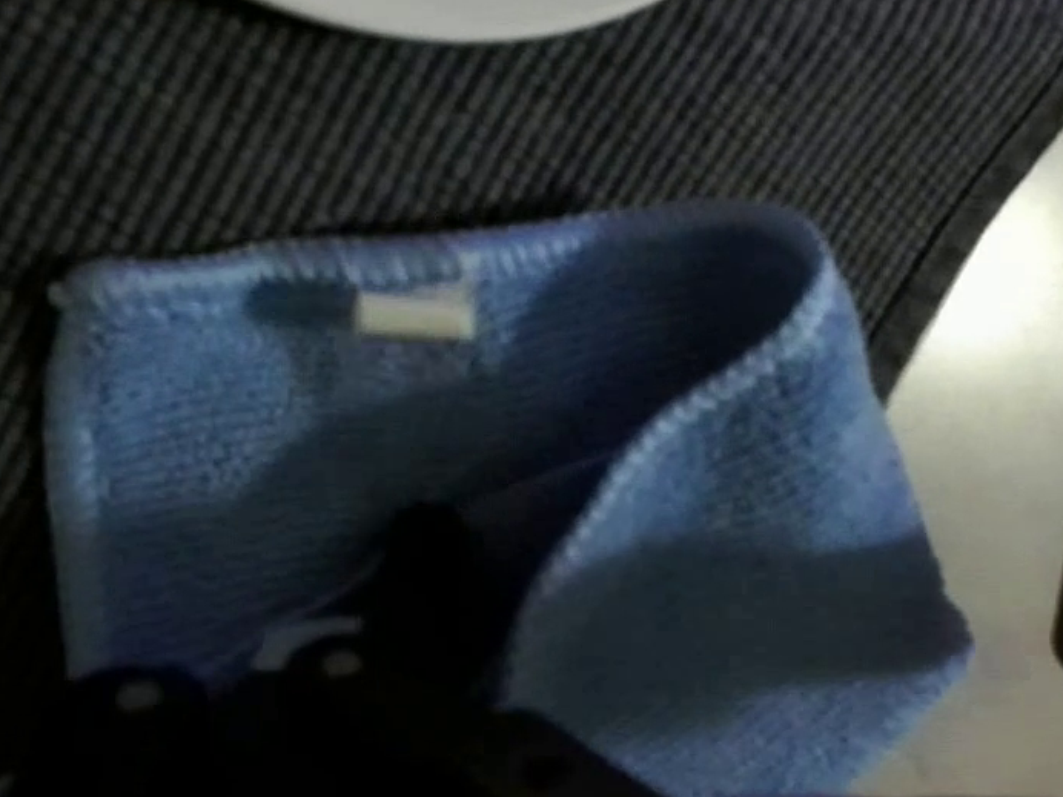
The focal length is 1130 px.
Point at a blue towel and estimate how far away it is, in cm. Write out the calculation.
Location: (684, 665)
Opposite edges: (61, 564), (908, 485)
Apparent size = √((908 − 61)² + (564 − 485)²) = 851 px
True size ≈ 11.0 cm
Depth = focal length × true size ÷ apparent size = 1130 × 11.0 ÷ 851 = 14.6 cm
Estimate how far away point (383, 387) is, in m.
0.149
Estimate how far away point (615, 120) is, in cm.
15.9
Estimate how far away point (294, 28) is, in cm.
14.1
